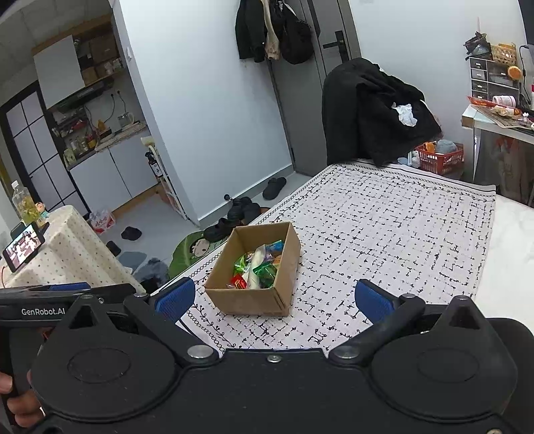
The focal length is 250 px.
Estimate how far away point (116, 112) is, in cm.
236.3
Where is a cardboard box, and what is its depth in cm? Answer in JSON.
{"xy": [273, 302], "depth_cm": 45.1}
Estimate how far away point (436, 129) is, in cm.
83.3
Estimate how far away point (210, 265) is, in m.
0.670
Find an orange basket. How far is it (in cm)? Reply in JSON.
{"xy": [436, 163], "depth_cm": 71.2}
